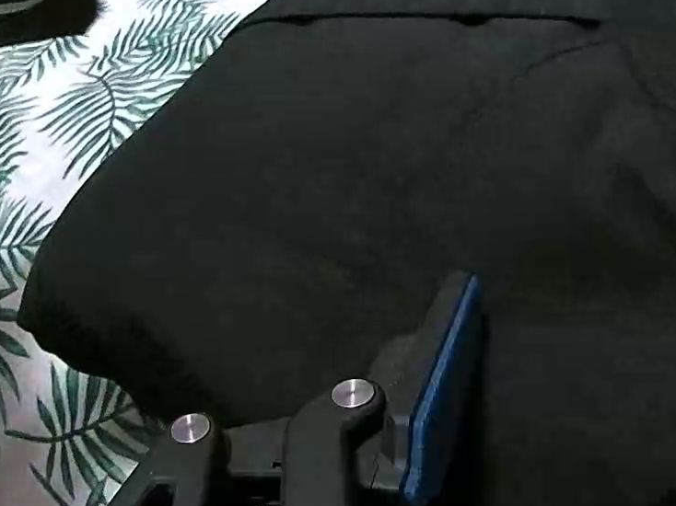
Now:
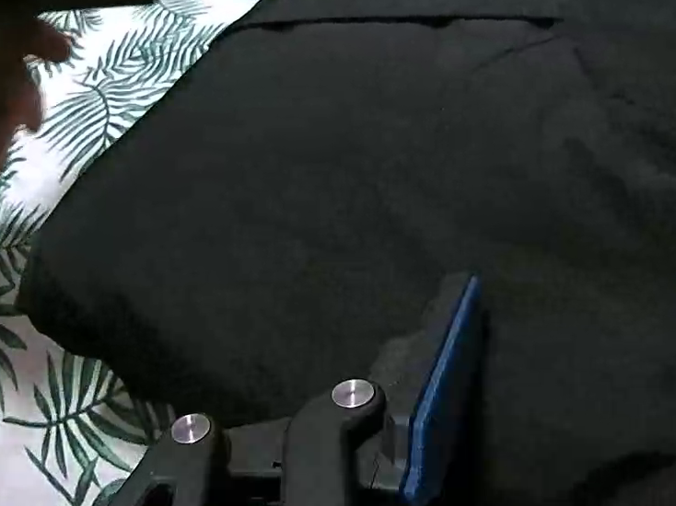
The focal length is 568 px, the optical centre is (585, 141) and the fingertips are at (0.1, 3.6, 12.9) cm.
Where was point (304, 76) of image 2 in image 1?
[327, 73]
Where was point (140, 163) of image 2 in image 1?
[150, 157]
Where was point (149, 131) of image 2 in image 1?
[162, 125]
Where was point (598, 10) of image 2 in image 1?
[619, 4]
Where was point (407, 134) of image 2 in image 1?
[425, 129]
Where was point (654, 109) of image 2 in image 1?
out of view
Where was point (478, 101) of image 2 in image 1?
[502, 99]
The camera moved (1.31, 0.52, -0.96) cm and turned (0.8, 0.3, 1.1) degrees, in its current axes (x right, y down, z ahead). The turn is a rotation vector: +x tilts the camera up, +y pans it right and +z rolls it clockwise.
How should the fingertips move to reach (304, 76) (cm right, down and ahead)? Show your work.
Same point in image 1: (327, 73)
Lens distortion: too large to triangulate
Estimated depth ~ 17.9 cm
Right of the camera ~ -9.8 cm
Down from the camera ~ -2.2 cm
From the fingertips = (right, down, depth) - fingertips = (-9.8, -2.2, 17.9) - (0.1, 3.6, 12.9) = (-9.9, -5.8, 5.0) cm
Between the fingers? no
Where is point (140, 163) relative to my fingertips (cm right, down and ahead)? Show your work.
Same point in image 1: (150, 157)
Lens distortion: too large to triangulate
Estimated depth ~ 15.0 cm
Right of the camera ~ -15.2 cm
Down from the camera ~ 0.7 cm
From the fingertips = (right, down, depth) - fingertips = (-15.2, 0.7, 15.0) - (0.1, 3.6, 12.9) = (-15.3, -2.9, 2.1) cm
Between the fingers? no
